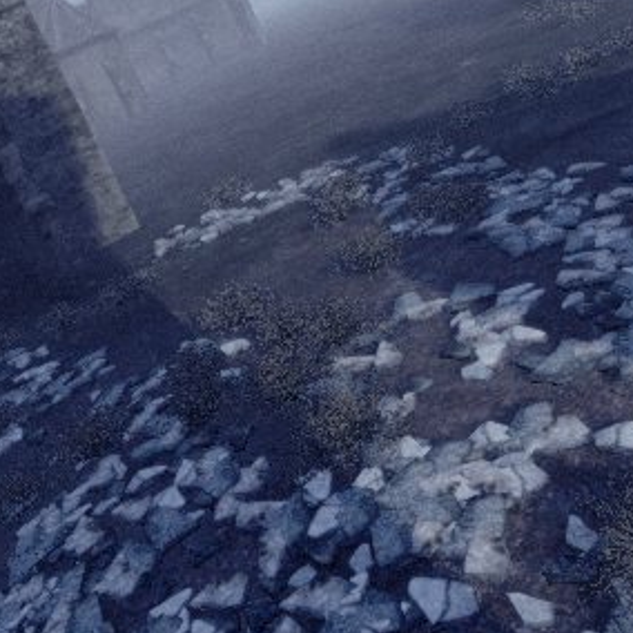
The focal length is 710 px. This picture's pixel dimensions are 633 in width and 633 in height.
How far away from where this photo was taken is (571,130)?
12.1m

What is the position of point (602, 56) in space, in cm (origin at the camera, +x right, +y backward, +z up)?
(604, -1520, 561)

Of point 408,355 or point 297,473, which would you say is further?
point 408,355

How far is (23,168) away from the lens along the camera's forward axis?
46.4ft

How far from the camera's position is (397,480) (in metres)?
6.34

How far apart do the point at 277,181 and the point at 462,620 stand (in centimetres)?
1329

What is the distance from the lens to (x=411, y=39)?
2951 centimetres

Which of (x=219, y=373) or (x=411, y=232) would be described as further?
(x=411, y=232)

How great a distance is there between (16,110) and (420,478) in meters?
14.9

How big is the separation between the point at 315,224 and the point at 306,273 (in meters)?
1.81

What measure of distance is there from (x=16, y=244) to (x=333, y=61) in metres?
23.1

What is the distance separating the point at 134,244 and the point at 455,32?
15.8m

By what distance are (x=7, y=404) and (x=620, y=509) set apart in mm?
9408

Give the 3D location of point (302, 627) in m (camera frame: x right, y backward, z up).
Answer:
(-0.15, -5.50, -2.11)

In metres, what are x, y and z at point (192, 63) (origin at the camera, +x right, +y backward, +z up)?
(-12.98, -70.39, 26.59)

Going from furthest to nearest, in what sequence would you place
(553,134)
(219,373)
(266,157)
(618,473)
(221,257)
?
(266,157)
(221,257)
(553,134)
(219,373)
(618,473)

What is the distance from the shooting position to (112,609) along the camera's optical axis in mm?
6474

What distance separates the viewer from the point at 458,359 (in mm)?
7641

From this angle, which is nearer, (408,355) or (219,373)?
(408,355)

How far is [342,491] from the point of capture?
6.64 m

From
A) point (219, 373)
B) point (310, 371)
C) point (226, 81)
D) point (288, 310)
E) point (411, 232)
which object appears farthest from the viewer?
point (226, 81)

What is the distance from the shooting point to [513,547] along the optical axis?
5.47 metres

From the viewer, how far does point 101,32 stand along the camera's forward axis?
52.6 metres
